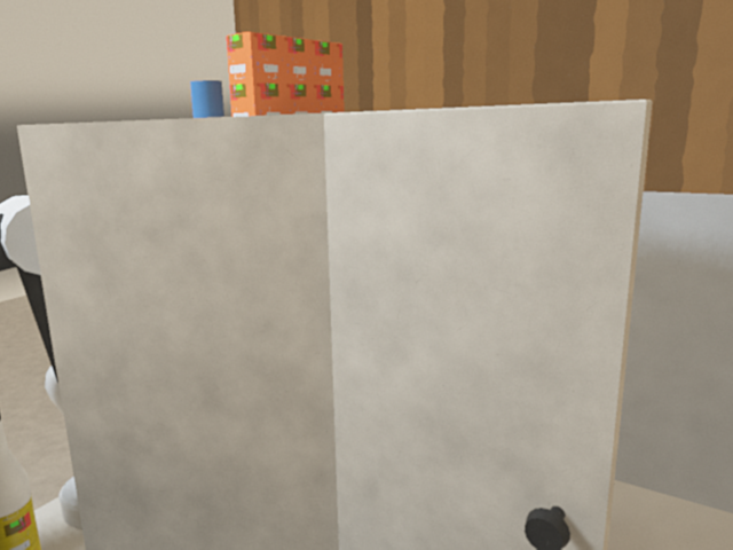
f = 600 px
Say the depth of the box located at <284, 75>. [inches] approximately 26.8 in
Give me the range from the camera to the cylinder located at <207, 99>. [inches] approximately 27.2 in
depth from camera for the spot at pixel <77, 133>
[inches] approximately 19.1 in
